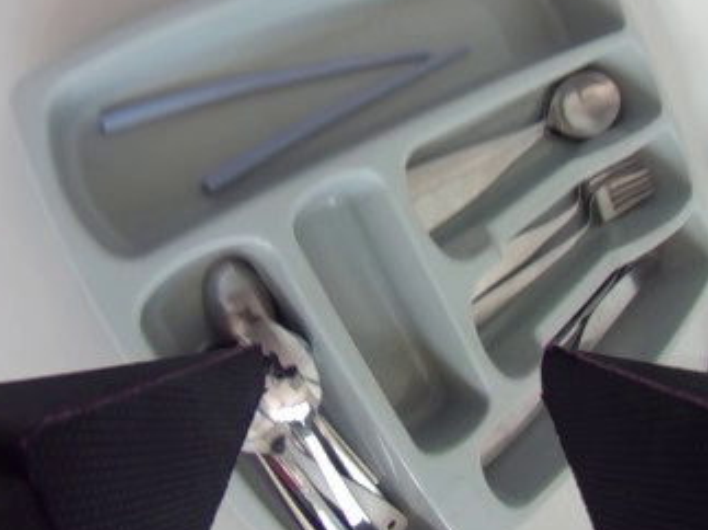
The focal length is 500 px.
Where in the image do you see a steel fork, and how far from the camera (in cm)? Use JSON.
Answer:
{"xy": [608, 196], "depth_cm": 30.1}

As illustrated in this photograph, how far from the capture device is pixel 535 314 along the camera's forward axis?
0.857ft

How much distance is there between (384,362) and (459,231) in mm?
75

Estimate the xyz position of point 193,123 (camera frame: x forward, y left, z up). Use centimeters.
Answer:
(20.2, 7.0, 6.0)

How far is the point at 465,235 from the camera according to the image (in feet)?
0.772

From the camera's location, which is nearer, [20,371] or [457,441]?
[20,371]

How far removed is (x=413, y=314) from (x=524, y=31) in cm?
21.4

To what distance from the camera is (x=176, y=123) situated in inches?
7.82

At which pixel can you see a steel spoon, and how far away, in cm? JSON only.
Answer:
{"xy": [573, 101], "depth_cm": 28.3}

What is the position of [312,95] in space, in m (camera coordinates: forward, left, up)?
(0.227, 0.021, 0.080)

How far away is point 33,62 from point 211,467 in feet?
0.598

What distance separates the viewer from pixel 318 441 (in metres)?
0.205

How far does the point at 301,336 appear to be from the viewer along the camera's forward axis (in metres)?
0.184

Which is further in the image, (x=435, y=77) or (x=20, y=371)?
(x=435, y=77)

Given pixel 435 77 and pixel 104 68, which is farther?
pixel 435 77

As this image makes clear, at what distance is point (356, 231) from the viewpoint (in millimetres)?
204

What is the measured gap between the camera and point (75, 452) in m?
0.055

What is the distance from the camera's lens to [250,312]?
18.4cm

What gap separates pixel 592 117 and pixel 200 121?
0.240 meters

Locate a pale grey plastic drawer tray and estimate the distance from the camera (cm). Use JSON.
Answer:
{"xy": [364, 307], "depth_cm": 21.5}
